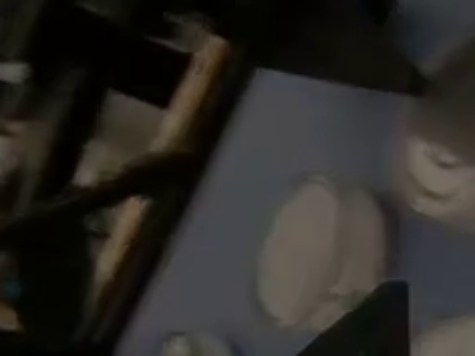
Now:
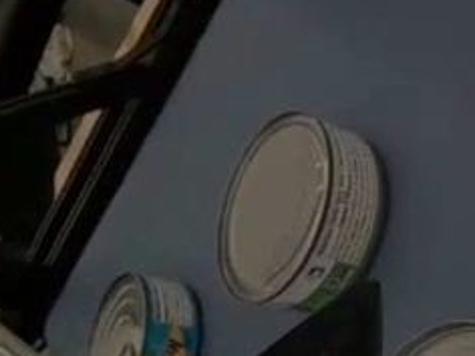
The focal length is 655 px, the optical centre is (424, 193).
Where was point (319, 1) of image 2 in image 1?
[329, 86]
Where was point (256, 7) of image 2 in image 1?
[276, 97]
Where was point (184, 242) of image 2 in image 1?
[222, 303]
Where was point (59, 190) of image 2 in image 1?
[105, 275]
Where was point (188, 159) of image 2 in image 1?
[222, 232]
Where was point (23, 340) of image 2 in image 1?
out of view
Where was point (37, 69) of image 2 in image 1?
[79, 173]
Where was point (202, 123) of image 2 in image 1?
[234, 200]
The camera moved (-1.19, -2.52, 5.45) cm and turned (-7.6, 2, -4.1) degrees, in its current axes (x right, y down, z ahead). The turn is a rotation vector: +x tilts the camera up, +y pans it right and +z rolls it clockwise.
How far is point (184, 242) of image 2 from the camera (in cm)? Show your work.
In image 1: (222, 303)
Lens distortion: small
With the camera's turn undone = (222, 303) rotated by (7.6, -2, 4.1) degrees = (195, 200)
Disparity in y = 200 − 242 = -42 px
Pixels from centre = 200 − 193 = 7 px
Depth = (focal length × move down − pixels from centre × move ahead) / disparity = (655 × (-2.52) − 7 × 5.45) / (-42) = (-1650.6 − 38.15) / (-42) = -1688.75 / (-42) = 40.2 cm
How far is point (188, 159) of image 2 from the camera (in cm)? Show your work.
In image 1: (222, 232)
Lens distortion: small
With the camera's turn undone = (222, 232) rotated by (7.6, -2, 4.1) degrees = (197, 129)
Disparity in y = 129 − 159 = -30 px
Pixels from centre = 129 − 193 = -64 px
Depth = (focal length × move down − pixels from centre × move ahead) / disparity = (655 × (-2.52) − (-64) × 5.45) / (-30) = (-1650.6 − (-348.8)) / (-30) = -1301.8 / (-30) = 43.4 cm
